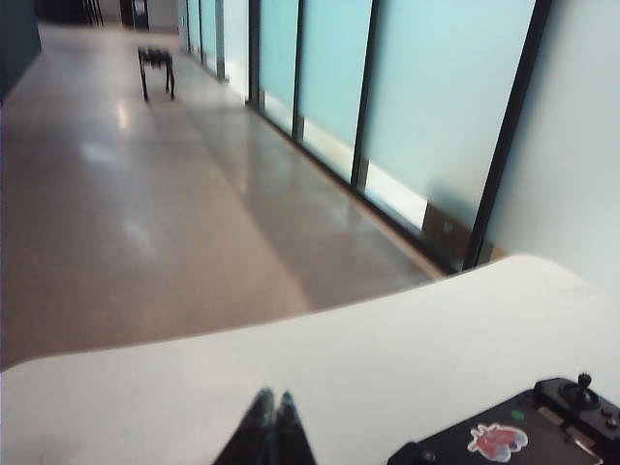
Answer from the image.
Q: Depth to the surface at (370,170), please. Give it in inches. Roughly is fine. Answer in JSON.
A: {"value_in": 111}
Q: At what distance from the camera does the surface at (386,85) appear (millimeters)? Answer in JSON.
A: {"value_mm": 2533}
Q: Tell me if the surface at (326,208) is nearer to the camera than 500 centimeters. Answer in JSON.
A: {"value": true}
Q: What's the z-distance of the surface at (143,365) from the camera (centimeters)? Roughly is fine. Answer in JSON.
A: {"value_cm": 42}
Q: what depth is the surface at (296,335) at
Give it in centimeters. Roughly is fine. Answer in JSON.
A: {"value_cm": 47}
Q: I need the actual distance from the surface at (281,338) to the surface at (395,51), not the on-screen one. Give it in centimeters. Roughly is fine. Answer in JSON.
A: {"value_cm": 228}
